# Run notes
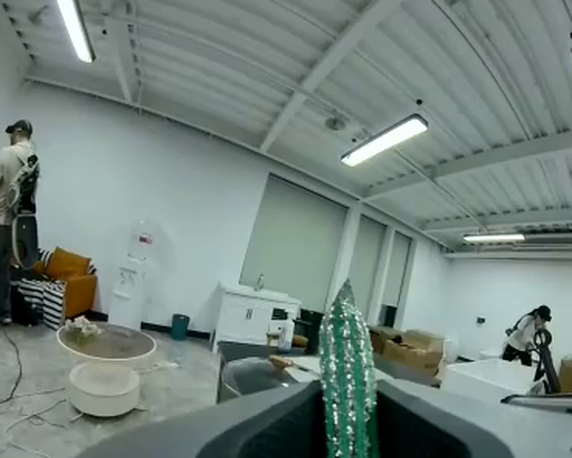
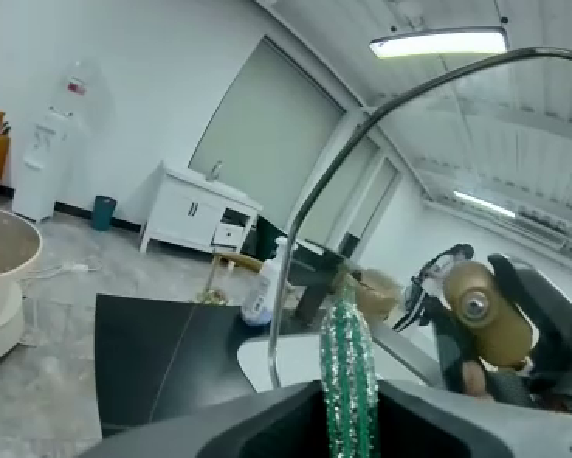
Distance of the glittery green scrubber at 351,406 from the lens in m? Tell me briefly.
Around 0.07 meters.
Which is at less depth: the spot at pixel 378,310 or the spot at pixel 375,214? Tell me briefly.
The spot at pixel 378,310 is closest.
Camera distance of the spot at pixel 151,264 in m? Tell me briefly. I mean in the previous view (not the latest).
Estimated at 2.84 meters.
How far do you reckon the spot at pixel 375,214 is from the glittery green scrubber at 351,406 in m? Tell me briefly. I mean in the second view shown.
That's roughly 4.54 meters.
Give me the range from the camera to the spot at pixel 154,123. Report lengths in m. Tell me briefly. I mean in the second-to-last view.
3.04 meters or so.
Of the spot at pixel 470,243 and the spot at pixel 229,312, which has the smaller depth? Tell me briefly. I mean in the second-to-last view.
The spot at pixel 229,312 sits closer.
